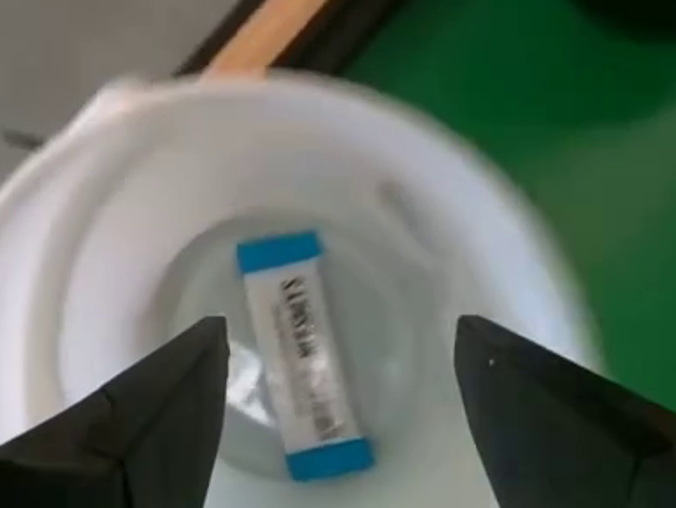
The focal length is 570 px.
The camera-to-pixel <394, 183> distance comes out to 0.15 metres.
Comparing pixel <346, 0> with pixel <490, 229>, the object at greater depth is pixel <346, 0>.
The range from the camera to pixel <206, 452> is 0.09 metres.
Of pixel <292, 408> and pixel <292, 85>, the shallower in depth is pixel <292, 85>.
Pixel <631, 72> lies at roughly 0.24 metres from the camera.
